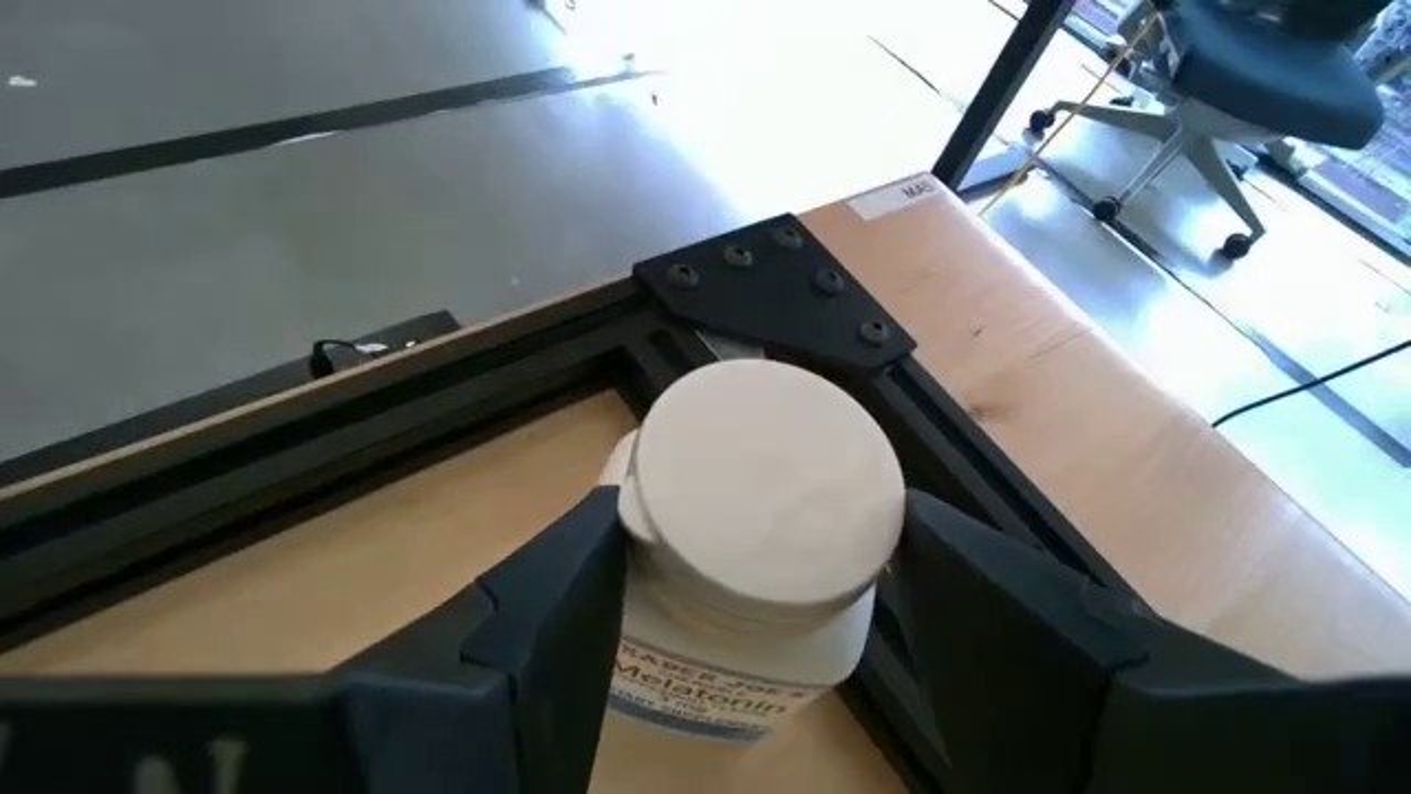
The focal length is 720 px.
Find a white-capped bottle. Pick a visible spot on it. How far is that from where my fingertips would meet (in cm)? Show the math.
Where the fingertips would meet: at (777, 520), depth ≈ 10.9 cm
White-capped bottle: at (752, 530), depth ≈ 9.4 cm
Ahead = object depth - fingertip depth = 9.4 - 10.9 = -1.5 cm
Right of the fingertips ≈ -0.5 cm
Down from the fingertips ≈ -0.1 cm
Straight-line distance = sqrt(ahead^2 + right^2 + down^2) = sqrt((-1.5)^2 + (-0.5)^2 + (-0.1)^2) = 1.6 cm
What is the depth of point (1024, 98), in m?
2.213
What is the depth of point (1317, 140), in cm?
172.8
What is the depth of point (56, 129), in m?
1.239
